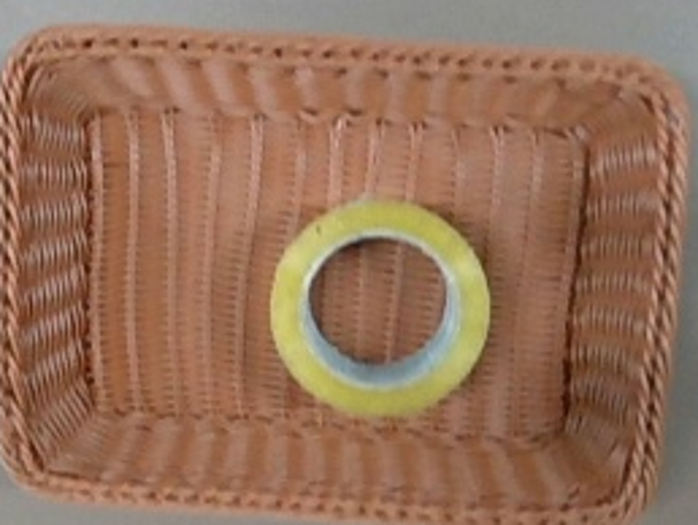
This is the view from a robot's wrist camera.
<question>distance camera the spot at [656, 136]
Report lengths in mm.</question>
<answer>Estimated at 531 mm.</answer>
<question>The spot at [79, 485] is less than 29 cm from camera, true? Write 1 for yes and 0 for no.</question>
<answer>0</answer>
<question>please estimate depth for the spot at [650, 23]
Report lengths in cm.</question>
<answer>58.3 cm.</answer>
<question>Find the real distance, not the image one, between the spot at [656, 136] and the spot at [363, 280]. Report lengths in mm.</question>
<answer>That's roughly 171 mm.</answer>
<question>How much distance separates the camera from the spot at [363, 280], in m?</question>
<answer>It's about 0.590 m away.</answer>
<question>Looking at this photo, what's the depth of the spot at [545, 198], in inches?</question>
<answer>23.0 in, roughly.</answer>
